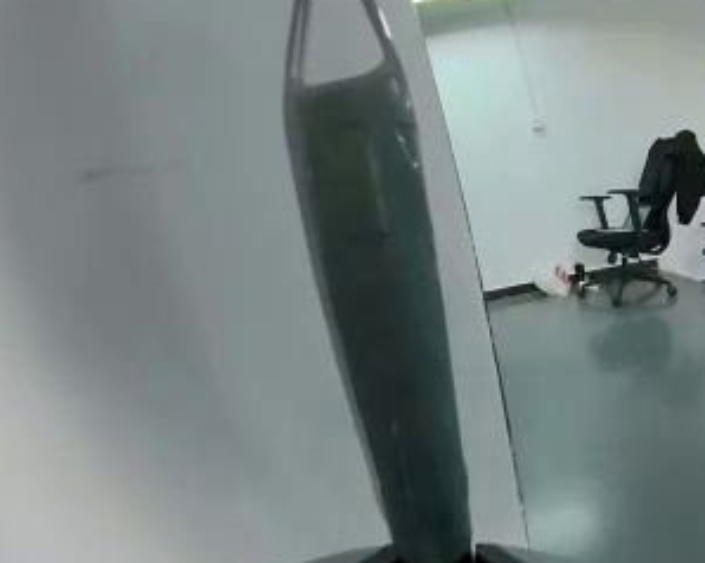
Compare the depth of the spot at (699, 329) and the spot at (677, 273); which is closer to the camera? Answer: It looks like the spot at (699, 329) is nearer.
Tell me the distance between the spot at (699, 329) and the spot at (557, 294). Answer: My estimate is 1.31 m.
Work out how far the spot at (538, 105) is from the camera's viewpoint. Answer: Depth: 2.53 m.
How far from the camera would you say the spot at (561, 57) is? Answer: About 2.41 m from the camera.
